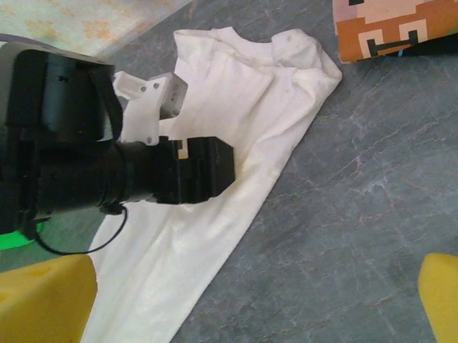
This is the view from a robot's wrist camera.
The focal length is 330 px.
Along the approach axis only, how far from the fingertips to the white cloth at column 256, row 95 in meters? Leave out the unit.
0.300
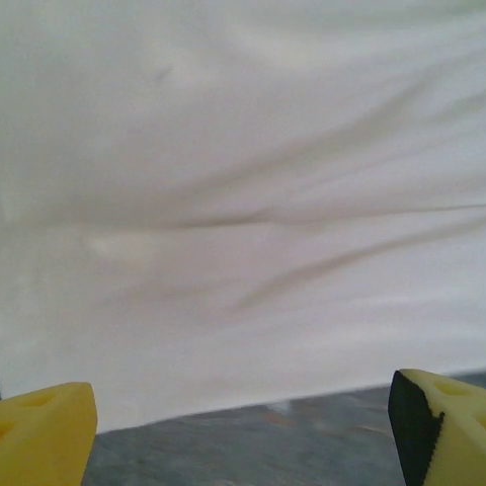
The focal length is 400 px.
Along the approach axis only, how far from the fingertips to the white cloth at column 257, row 201 in meters? Leave out the unit.
0.097
